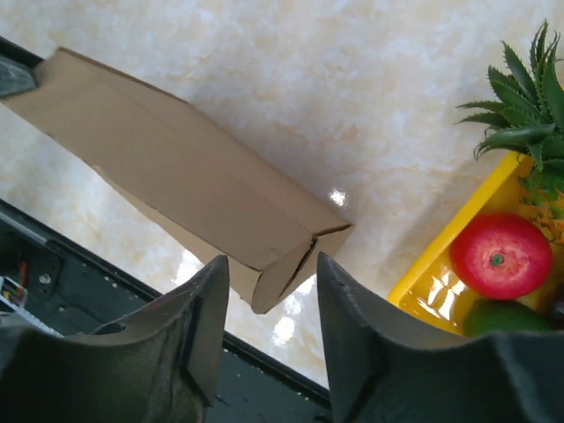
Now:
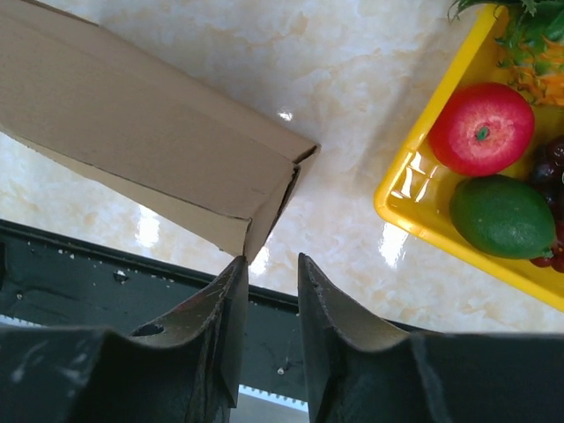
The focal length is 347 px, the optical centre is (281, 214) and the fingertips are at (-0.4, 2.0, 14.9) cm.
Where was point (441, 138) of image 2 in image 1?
[459, 255]
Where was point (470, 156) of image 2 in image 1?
[483, 278]
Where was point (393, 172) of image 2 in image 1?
[409, 276]
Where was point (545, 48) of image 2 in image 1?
[558, 197]
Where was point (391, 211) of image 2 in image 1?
[402, 308]
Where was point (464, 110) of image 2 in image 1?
[482, 235]
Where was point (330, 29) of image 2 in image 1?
[376, 141]
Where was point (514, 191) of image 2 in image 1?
[526, 321]
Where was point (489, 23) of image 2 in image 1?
[512, 165]
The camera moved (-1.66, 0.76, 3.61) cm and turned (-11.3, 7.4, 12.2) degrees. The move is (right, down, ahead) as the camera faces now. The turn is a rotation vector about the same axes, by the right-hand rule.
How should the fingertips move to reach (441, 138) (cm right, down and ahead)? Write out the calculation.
In image 1: (459, 255)
Lens distortion: small
Without the rotation = (459, 255) rotated by (11.3, -7.4, -12.2) degrees = (404, 154)
Parallax in x = 404 - 441 = -37 px
Pixels from centre = 404 - 281 = 123 px
Depth = (focal length * move right - pixels from centre * move ahead) / parallax = (347 * (-1.66) - 123 * 3.61) / (-37) = (-576.02 - 444.03) / (-37) = -1020.05 / (-37) = 27.6 cm
Right of the camera ~ 12.9 cm
Down from the camera ~ -6.1 cm
From the fingertips = (right, down, depth) - fingertips = (12.9, -6.1, 27.6) - (-0.4, 2.0, 14.9) = (13.3, -8.1, 12.7) cm
Between the fingers? no
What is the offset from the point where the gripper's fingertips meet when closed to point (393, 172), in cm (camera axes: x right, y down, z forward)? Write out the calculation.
In image 1: (409, 276)
Lens distortion: small
Without the rotation = (409, 276) rotated by (11.3, -7.4, -12.2) degrees = (362, 184)
Parallax in x = 362 - 393 = -31 px
Pixels from centre = 362 - 281 = 81 px
Depth = (focal length * move right - pixels from centre * move ahead) / parallax = (347 * (-1.66) - 81 * 3.61) / (-31) = (-576.02 - 292.41) / (-31) = -868.43 / (-31) = 28.0 cm
Right of the camera = (x - centre x) * depth / focal length = (393 - 281) * 28.0 / 347 = 9.0 cm
Down from the camera = (y - centre y) * depth / focal length = (172 - 214) * 28.0 / 347 = -3.4 cm
From the fingertips = (right, down, depth) - fingertips = (9.0, -3.4, 28.0) - (-0.4, 2.0, 14.9) = (9.4, -5.4, 13.1) cm
Between the fingers? no
